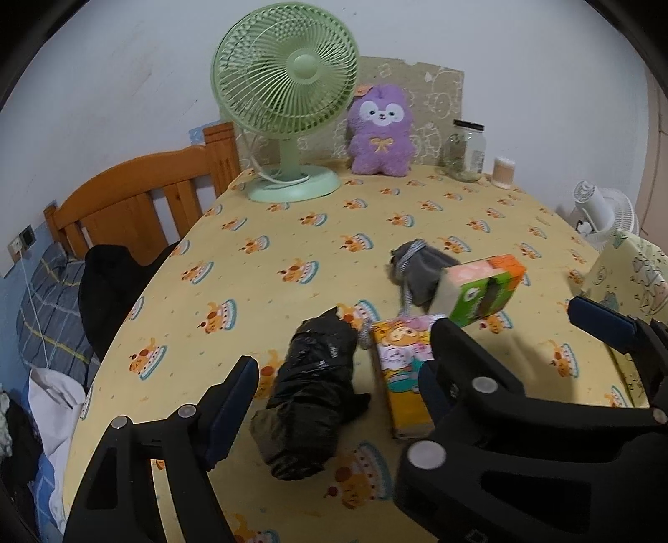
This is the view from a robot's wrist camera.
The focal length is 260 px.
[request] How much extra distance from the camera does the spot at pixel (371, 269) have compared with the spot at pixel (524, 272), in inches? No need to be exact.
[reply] Around 3 inches
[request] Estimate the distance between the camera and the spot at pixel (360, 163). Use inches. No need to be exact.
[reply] Around 19 inches
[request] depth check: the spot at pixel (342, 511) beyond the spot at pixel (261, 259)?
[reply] No
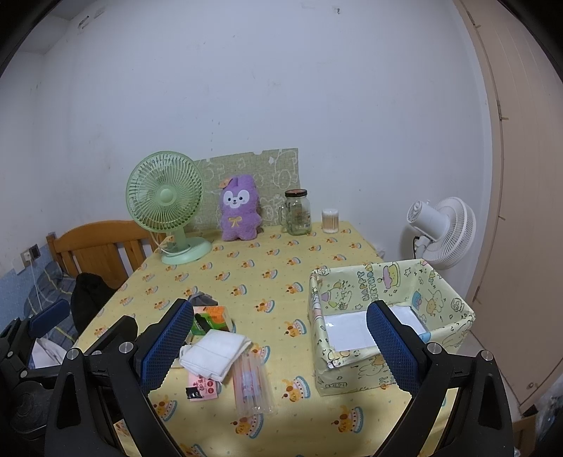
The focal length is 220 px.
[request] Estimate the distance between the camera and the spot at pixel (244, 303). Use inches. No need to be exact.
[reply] Around 16 inches
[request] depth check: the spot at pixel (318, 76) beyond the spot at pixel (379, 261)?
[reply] Yes
